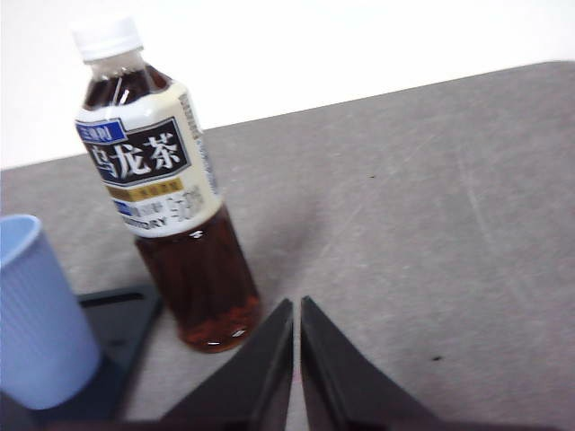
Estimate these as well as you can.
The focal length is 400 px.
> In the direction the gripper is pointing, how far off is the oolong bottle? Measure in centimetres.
11.5 cm
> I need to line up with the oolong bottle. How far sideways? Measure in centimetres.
Left 7.0 cm
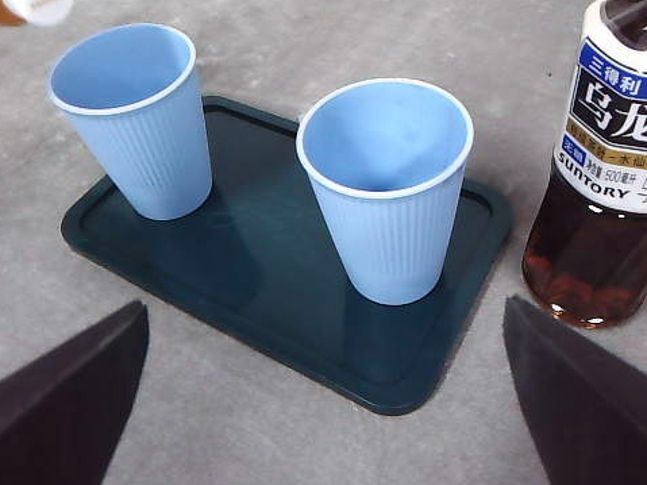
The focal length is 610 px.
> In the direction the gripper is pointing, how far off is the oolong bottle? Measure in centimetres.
11.6 cm
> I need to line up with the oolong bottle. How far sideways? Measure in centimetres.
Right 11.6 cm
